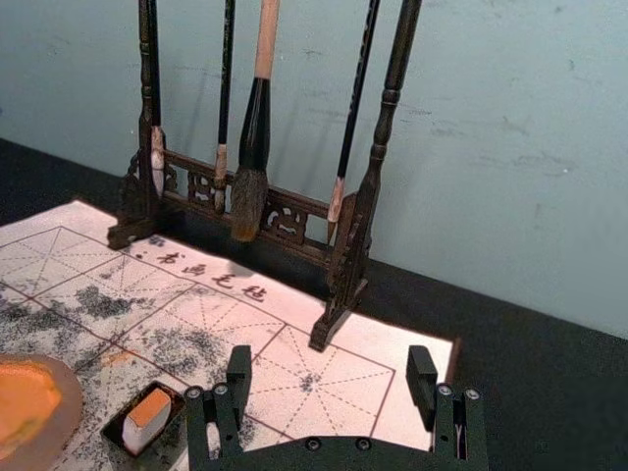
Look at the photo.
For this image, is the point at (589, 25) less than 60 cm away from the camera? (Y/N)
Y.

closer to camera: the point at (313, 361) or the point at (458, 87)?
The point at (313, 361).

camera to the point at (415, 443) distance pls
Around 25.6 cm.

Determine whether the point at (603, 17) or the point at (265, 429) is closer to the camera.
The point at (265, 429).

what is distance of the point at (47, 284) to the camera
Around 34.8 cm.

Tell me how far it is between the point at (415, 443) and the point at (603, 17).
Around 36.4 cm.

